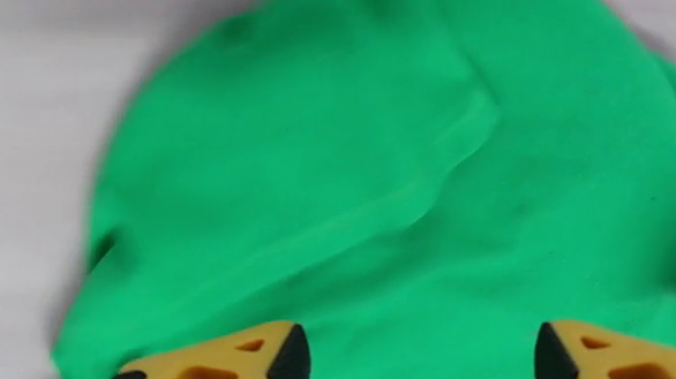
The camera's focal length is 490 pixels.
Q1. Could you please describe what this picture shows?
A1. A crumpled green cloth lies on a pale surface, with two yellow and black gripper fingers visible at the bottom edge.

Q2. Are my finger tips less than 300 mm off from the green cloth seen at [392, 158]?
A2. Yes

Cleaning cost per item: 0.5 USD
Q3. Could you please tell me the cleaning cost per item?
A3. 0.5 USD

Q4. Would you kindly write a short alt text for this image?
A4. Robot gripper above a rumpled green cloth on a light surface.

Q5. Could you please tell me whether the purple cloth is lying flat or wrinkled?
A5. The cloth is green, and it's wrinkled.

